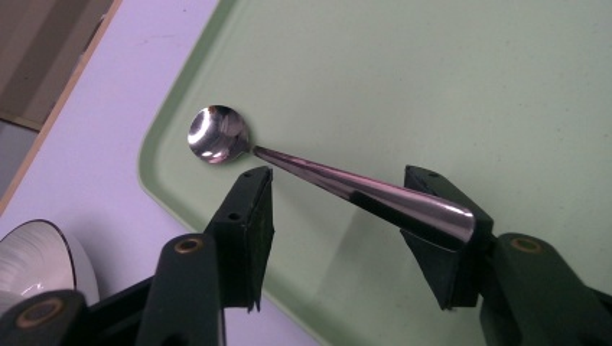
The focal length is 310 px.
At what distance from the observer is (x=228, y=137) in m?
0.181

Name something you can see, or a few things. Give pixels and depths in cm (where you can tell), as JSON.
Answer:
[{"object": "tray", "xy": [446, 87], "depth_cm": 13.5}, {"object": "spoon", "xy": [303, 169]}]

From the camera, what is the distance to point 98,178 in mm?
260

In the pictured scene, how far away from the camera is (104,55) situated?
32.7cm

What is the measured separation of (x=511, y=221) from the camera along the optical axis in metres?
0.110

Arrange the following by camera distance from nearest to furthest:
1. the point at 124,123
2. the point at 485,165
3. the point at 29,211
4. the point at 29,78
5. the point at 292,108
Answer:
the point at 485,165 < the point at 292,108 < the point at 124,123 < the point at 29,211 < the point at 29,78

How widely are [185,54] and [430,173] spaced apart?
0.226 meters

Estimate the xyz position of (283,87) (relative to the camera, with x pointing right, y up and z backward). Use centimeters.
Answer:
(-1.3, 5.0, -18.3)

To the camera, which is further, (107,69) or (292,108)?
(107,69)

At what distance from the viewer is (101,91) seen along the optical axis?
305 mm

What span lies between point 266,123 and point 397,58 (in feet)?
0.257

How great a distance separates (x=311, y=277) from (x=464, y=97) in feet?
0.334

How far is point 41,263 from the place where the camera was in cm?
23.8

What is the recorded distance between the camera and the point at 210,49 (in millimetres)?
227

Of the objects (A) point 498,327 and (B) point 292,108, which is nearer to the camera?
(A) point 498,327

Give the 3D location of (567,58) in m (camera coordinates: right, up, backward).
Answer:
(0.097, 0.043, -0.116)

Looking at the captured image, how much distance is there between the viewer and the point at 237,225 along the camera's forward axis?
0.243 ft

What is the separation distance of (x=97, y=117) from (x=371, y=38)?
0.265 meters
